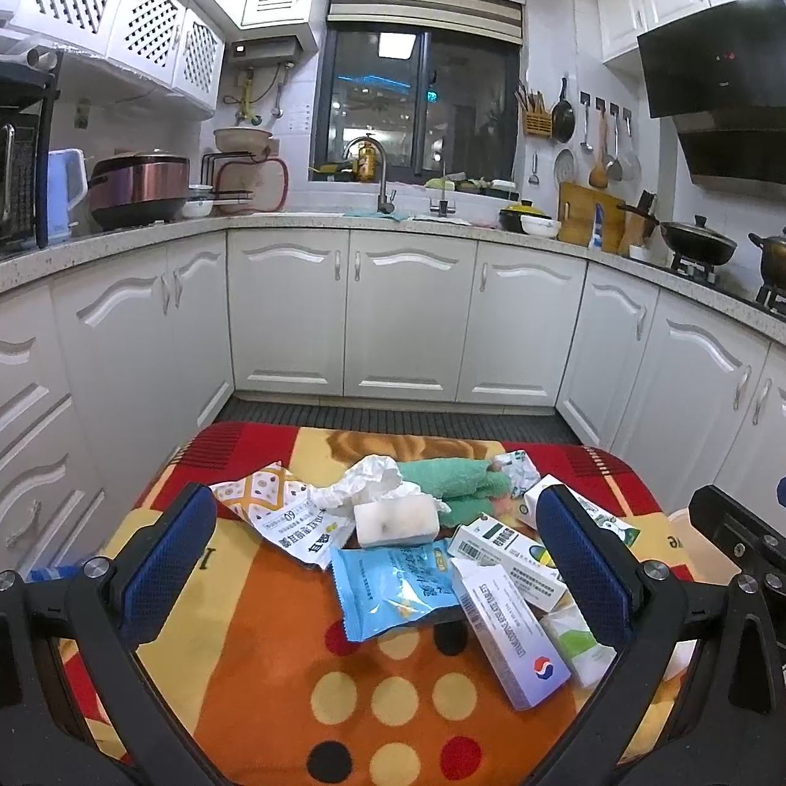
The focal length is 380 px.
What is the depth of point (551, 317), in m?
1.398
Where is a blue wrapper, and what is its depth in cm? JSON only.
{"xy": [386, 587], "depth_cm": 22.6}
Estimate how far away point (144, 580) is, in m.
0.064
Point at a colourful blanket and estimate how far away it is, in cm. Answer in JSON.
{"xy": [255, 663], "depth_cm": 20.3}
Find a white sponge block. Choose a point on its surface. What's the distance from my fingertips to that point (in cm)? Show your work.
Where the fingertips would meet: at (376, 483), depth ≈ 13.1 cm
White sponge block: at (400, 520), depth ≈ 24.7 cm
Ahead = object depth − fingertip depth = 24.7 − 13.1 = 11.6 cm
Right of the fingertips ≈ 1.6 cm
Down from the fingertips ≈ 5.7 cm
Distance = √(ahead² + right² + down²) = √(11.6² + 1.6² + 5.7²) = 13.0 cm
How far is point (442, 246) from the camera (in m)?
1.290
